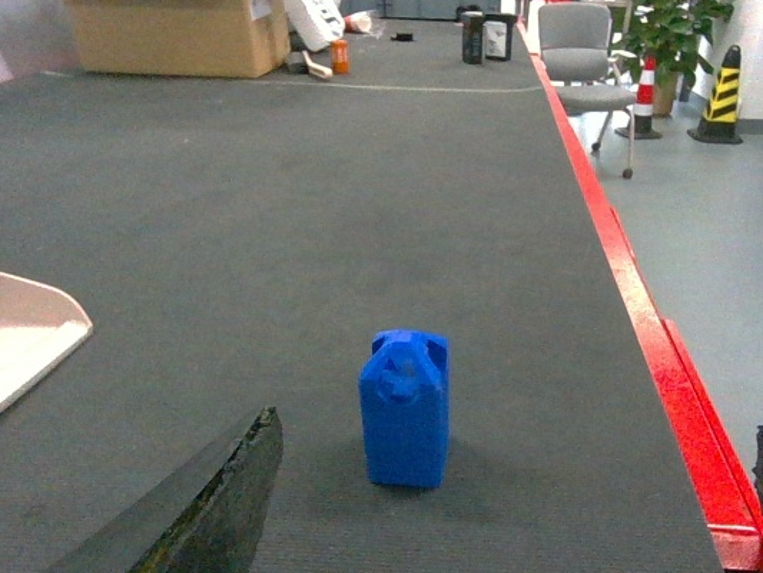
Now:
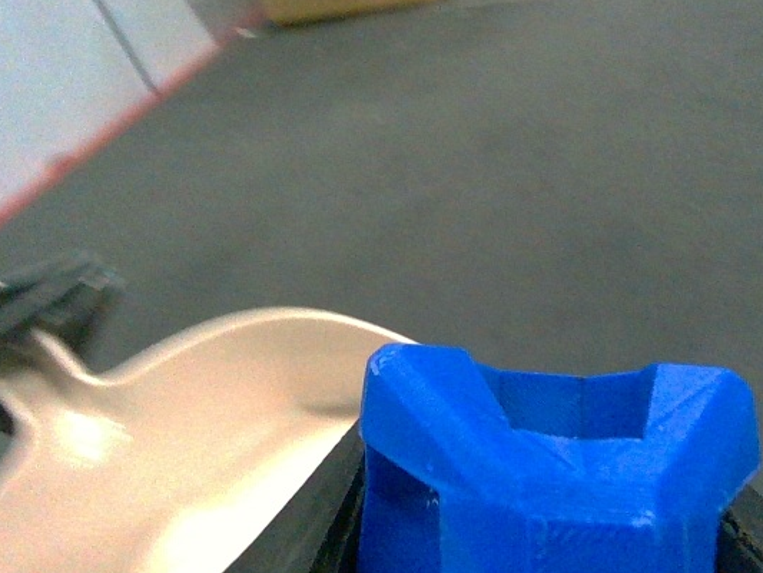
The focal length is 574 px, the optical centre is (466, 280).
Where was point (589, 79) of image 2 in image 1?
[378, 135]
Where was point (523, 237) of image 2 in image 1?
[305, 215]
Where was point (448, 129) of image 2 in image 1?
[251, 152]
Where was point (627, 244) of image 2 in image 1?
[390, 222]
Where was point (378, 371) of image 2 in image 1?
moved
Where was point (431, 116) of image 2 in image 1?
[237, 143]
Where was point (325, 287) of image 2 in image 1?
[107, 237]
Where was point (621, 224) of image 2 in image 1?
[388, 212]
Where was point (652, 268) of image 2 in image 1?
[406, 235]
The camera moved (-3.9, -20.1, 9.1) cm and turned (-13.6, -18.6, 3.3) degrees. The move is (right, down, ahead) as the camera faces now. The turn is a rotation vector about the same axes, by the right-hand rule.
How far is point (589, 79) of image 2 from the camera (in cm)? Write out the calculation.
Match in image 1: (378, 135)
Lens distortion: small
Without the rotation = (378, 135) rotated by (13.6, 18.6, -3.3) degrees = (554, -23)
Parallax in y = -23 - 79 = -102 px
Pixels from centre = -23 - 280 = -303 px
Depth = (focal length * move down - pixels from centre * move ahead) / parallax = (574 * (-20.1) - (-303) * 9.1) / (-102) = (-11537.4 - (-2757.3)) / (-102) = -8780.1 / (-102) = 86.1 cm
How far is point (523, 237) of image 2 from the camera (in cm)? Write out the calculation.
Match in image 1: (305, 215)
Lens distortion: small
Without the rotation = (305, 215) rotated by (13.6, 18.6, -3.3) degrees = (485, 79)
Parallax in y = 79 - 237 = -158 px
Pixels from centre = 79 - 280 = -201 px
Depth = (focal length * move down - pixels from centre * move ahead) / parallax = (574 * (-20.1) - (-201) * 9.1) / (-158) = (-11537.4 - (-1829.1)) / (-158) = -9708.3 / (-158) = 61.4 cm
